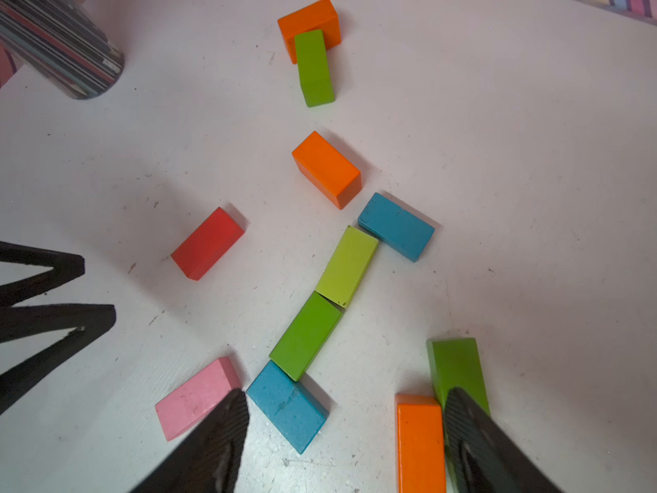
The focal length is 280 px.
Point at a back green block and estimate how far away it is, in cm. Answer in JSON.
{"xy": [309, 42], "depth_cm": 27.7}
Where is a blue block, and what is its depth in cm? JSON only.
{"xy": [281, 397], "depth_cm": 20.8}
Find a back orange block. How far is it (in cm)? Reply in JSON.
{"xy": [418, 411], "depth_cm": 18.2}
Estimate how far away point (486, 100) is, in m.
0.274
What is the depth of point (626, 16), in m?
0.284
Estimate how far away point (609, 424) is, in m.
0.194
